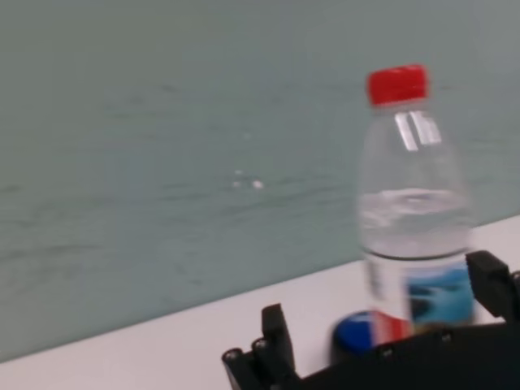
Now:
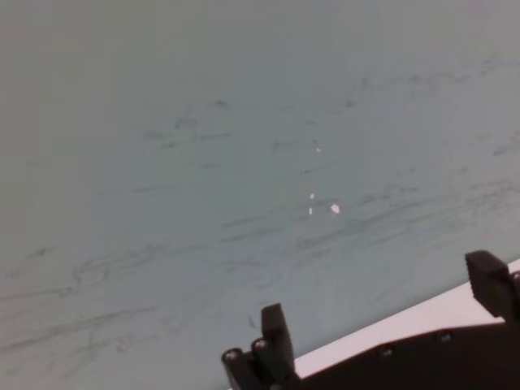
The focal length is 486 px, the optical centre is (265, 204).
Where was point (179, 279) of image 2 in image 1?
[119, 226]
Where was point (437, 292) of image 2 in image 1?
[340, 264]
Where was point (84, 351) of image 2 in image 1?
[35, 274]
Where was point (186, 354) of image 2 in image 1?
[120, 288]
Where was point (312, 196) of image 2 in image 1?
[237, 172]
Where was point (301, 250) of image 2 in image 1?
[225, 215]
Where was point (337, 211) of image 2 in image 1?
[259, 186]
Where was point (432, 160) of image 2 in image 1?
[344, 154]
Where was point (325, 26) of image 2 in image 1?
[259, 35]
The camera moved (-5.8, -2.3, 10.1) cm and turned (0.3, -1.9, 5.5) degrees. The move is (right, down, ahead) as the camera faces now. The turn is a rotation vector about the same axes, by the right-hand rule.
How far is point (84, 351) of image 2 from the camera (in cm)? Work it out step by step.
Match in image 1: (35, 274)
Lens distortion: small
Corrected for the turn = (35, 274) rotated by (-0.3, 1.9, -5.5) degrees = (62, 296)
Shift in y = 296 - 351 = -55 px
Pixels from centre = 296 - 204 = 92 px
Depth = (focal length × move down - pixels from centre × move ahead) / shift = (486 × (-2.3) - 92 × 10.1) / (-55) = (-1117.8 - 929.2) / (-55) = -2047 / (-55) = 37.2 cm
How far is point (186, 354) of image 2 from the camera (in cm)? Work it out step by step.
Match in image 1: (120, 288)
Lens distortion: small
Corrected for the turn = (120, 288) rotated by (-0.3, 1.9, -5.5) degrees = (146, 302)
Shift in y = 302 - 354 = -52 px
Pixels from centre = 302 - 204 = 98 px
Depth = (focal length × move down - pixels from centre × move ahead) / shift = (486 × (-2.3) - 98 × 10.1) / (-52) = (-1117.8 - 989.8) / (-52) = -2107.6 / (-52) = 40.5 cm
